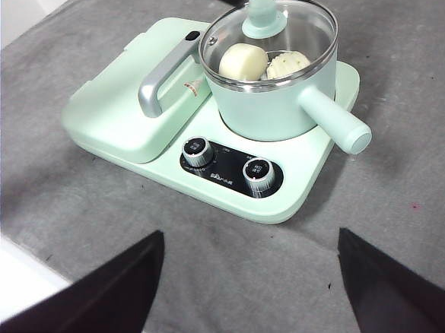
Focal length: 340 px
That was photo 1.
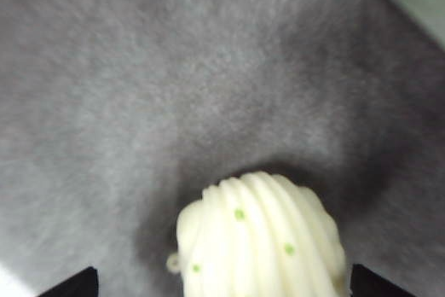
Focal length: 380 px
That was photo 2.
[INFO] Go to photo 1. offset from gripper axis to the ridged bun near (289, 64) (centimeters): right: 4.5; up: 3.1
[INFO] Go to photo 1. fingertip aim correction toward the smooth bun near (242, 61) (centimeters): left: 0.9; up: 3.2
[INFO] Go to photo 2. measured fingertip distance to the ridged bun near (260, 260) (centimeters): 2.2
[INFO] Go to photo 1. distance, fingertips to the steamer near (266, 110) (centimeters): 26.0
